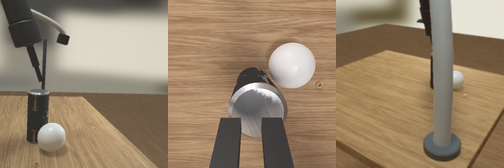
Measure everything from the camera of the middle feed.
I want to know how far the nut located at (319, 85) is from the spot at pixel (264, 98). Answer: 0.175 m
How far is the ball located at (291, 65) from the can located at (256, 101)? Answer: 0.088 m
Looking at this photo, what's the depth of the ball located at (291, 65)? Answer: 0.190 m
